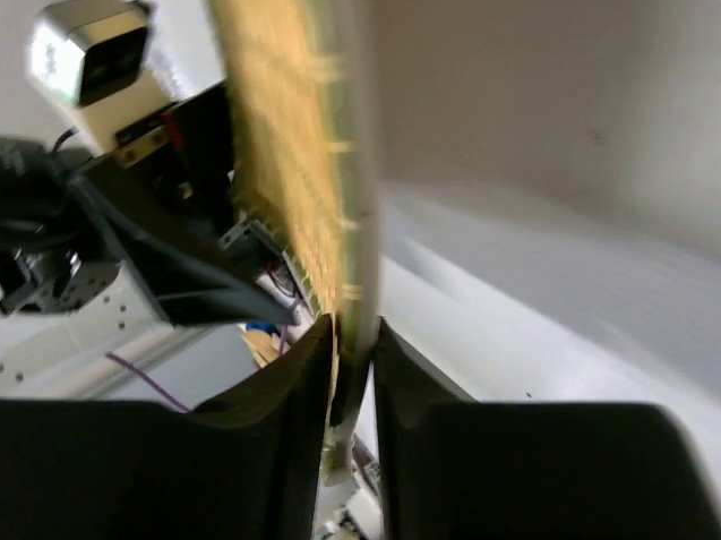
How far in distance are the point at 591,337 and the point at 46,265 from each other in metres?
0.347

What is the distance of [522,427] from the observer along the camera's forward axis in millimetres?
33

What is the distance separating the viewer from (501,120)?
0.143 meters

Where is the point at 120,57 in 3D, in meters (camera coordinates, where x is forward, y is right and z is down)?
(0.218, -0.118, -0.105)

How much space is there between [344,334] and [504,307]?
0.104 meters

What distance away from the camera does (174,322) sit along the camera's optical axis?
25.4 centimetres

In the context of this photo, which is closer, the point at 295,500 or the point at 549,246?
the point at 295,500

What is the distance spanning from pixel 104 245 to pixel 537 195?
0.301 metres

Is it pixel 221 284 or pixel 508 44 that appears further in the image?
pixel 221 284

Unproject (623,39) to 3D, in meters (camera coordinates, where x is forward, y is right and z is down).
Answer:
(0.098, 0.060, -0.053)

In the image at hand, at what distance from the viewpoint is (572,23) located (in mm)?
106

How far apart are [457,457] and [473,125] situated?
0.143m

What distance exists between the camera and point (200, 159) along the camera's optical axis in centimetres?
27.0

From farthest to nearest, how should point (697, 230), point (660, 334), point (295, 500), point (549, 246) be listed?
point (549, 246)
point (660, 334)
point (697, 230)
point (295, 500)

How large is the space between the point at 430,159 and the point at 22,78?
2.260 ft

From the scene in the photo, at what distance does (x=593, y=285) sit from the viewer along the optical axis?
0.148 m

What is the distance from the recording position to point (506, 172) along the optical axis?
154 millimetres

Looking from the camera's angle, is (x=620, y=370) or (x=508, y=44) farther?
(x=620, y=370)

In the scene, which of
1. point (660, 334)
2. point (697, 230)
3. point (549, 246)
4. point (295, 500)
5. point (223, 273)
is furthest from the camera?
point (223, 273)

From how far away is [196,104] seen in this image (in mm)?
261

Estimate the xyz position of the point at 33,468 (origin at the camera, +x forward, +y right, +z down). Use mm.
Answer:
(32, -23, 14)

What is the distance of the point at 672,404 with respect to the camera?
0.146 meters

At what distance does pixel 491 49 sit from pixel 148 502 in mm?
139
